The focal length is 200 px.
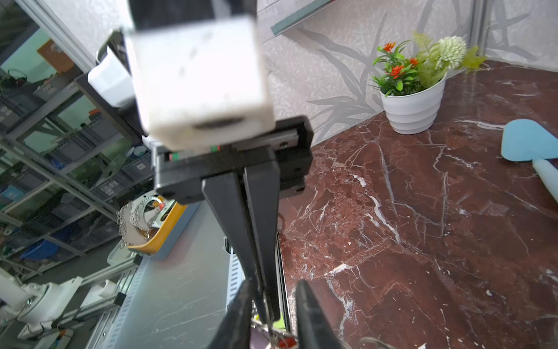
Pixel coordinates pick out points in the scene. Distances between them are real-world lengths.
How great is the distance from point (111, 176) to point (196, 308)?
2.287 metres

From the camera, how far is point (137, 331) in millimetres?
488

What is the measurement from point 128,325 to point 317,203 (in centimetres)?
58.2

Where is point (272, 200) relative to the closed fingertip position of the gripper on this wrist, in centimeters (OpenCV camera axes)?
(0.1, -3.8, 1.7)

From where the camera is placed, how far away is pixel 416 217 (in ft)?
1.212

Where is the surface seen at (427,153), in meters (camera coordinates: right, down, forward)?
(0.356, -0.047, 0.447)

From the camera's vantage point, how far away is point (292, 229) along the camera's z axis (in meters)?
0.482

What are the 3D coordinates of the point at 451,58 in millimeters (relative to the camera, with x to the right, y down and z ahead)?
(371, -228, 405)

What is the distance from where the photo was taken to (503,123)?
1.352ft

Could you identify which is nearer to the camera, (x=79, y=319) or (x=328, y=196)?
(x=328, y=196)

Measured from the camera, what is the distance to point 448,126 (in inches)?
18.45

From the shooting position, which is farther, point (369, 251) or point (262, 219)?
point (369, 251)

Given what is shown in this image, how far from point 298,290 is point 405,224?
1.236ft

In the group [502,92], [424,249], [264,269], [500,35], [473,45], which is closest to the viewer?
[264,269]

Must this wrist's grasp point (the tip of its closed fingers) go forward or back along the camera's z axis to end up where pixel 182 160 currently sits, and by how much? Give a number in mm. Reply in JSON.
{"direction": "forward", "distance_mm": 20}

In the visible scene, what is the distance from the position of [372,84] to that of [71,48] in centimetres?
87.3

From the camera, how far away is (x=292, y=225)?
0.491 m

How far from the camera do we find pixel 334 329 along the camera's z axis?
31.5 cm

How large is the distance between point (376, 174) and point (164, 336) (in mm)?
604

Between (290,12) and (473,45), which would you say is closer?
(290,12)

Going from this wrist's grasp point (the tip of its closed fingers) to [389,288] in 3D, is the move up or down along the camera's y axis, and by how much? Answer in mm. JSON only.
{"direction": "down", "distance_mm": 120}

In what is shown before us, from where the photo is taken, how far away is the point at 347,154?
22.23 inches

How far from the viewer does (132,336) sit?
19.19 inches

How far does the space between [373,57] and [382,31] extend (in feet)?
0.205

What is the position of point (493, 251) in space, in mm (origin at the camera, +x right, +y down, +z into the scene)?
(328, 104, 289)

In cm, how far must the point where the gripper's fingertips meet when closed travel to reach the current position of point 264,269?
1.3

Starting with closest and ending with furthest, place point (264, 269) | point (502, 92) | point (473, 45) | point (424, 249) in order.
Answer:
point (264, 269) → point (424, 249) → point (502, 92) → point (473, 45)
